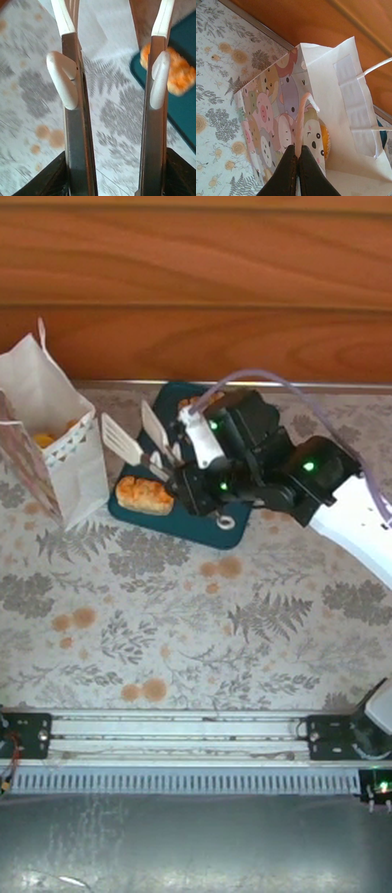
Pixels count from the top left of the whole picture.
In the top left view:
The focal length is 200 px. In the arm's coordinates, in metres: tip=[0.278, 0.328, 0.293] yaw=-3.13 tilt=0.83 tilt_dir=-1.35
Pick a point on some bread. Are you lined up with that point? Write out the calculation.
Bread: at (180, 76)
Where the gripper would land if lowered straight down: (150, 159)
Error right in the image ≈ 0.064 m
Error up in the image ≈ 0.133 m
Image right, in the arm's axes = (cos(yaw), sin(yaw)) = (cos(-3.13), sin(-3.13)) = (-1.000, -0.012)
Image up, in the arm's axes = (-sin(yaw), cos(yaw)) = (0.012, -1.000)
Move = error right * image right + error up * image up = 0.064 * (-1.000, -0.012) + 0.133 * (0.012, -1.000) = (-0.062, -0.134) m
New position = tip + move = (0.278, 0.328) + (-0.062, -0.134) = (0.216, 0.194) m
Length of the move = sqrt((-0.062)^2 + (-0.134)^2) = 0.148 m
Lined up (within 0.02 m)? 0.148 >= 0.02, so no
